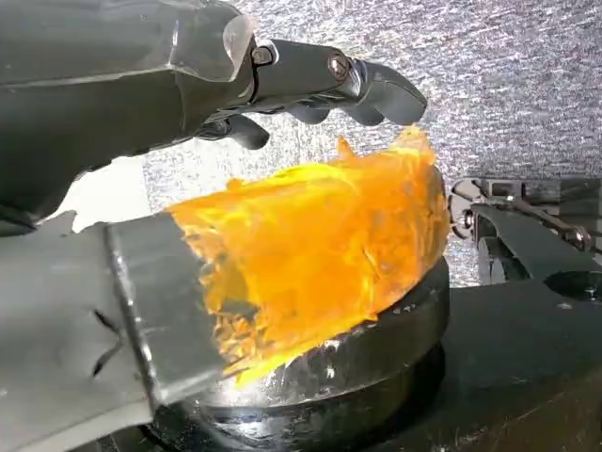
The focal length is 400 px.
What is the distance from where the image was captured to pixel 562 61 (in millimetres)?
310

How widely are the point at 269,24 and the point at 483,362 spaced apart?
48.6 cm

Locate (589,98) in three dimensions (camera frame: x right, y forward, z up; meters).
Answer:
(0.228, 0.305, 0.101)

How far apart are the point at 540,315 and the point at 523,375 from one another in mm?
40

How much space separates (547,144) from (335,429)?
0.34m

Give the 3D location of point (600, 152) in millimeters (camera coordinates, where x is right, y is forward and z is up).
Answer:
(240, 308, 59)

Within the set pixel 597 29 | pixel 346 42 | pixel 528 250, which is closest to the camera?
pixel 528 250

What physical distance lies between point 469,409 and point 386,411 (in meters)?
0.02

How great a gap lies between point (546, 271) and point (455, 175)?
231mm

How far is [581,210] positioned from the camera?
318mm

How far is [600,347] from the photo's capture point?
0.12 metres

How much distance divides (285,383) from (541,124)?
346 millimetres

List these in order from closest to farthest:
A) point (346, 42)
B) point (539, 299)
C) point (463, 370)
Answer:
1. point (463, 370)
2. point (539, 299)
3. point (346, 42)

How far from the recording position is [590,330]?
12.3cm

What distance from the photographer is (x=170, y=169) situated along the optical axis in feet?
2.37

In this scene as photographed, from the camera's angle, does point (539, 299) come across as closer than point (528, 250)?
Yes

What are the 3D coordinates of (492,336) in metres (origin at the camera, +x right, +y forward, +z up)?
(0.060, 0.123, -0.035)

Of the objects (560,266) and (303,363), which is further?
(560,266)

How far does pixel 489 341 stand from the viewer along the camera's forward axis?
4.75 inches

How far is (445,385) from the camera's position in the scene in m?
0.10

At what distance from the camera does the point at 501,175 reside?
36.0 centimetres

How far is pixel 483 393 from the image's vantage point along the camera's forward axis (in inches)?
3.87

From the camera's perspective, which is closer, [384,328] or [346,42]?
[384,328]
